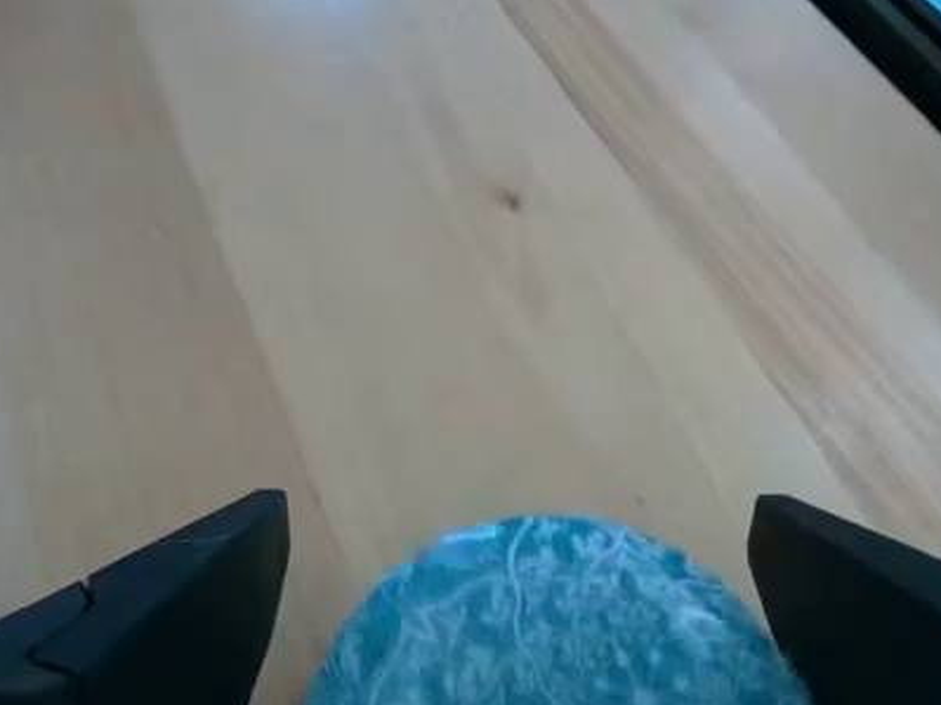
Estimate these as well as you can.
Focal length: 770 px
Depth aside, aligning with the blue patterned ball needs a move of 0.3 centimetres to the right and 0.9 centimetres down.
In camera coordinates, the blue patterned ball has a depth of 9.5 centimetres.
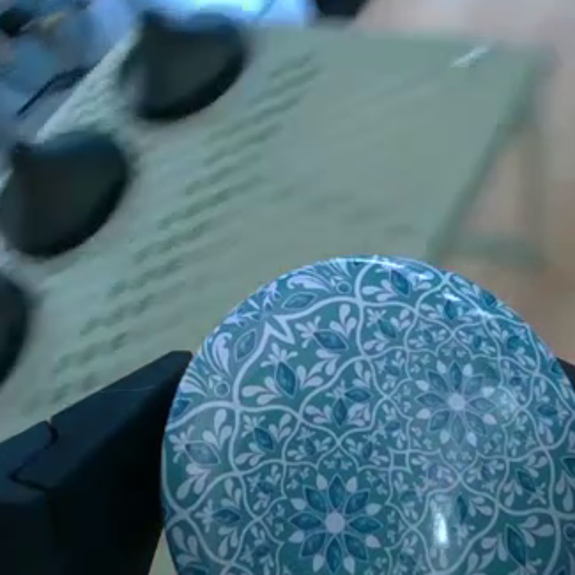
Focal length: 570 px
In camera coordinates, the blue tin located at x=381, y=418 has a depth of 7.8 centimetres.
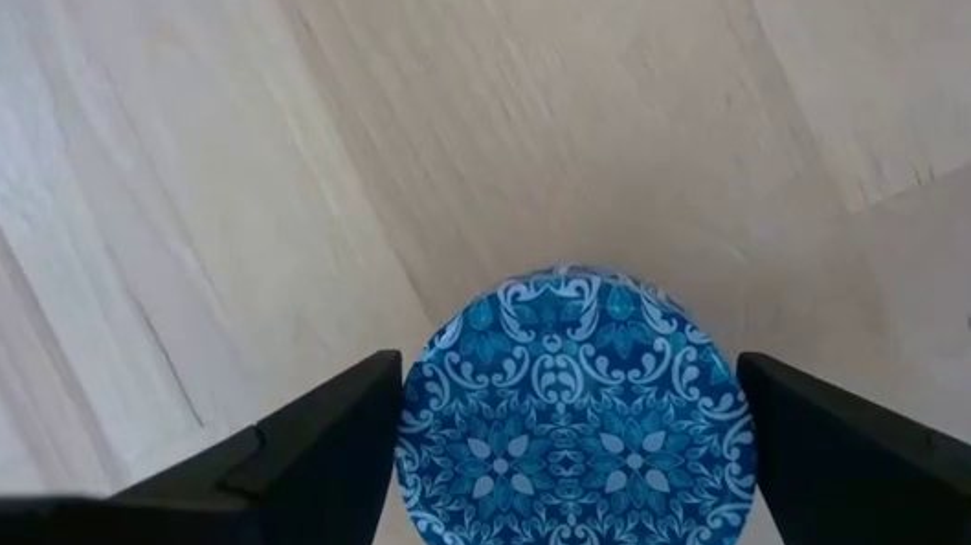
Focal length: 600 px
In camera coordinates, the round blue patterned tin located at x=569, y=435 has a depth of 9.6 centimetres.
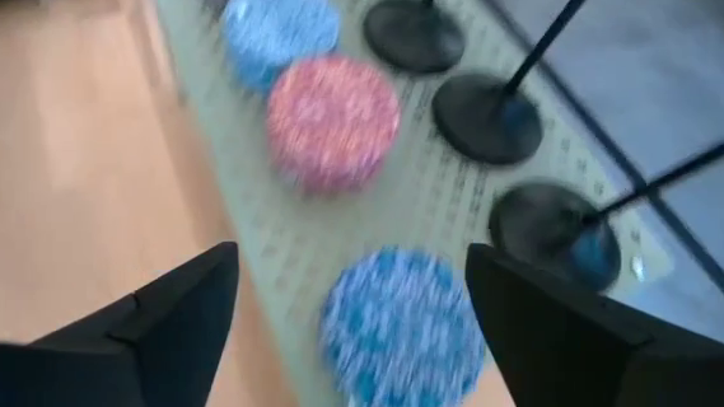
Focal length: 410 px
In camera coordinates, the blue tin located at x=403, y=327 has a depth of 14.9 centimetres.
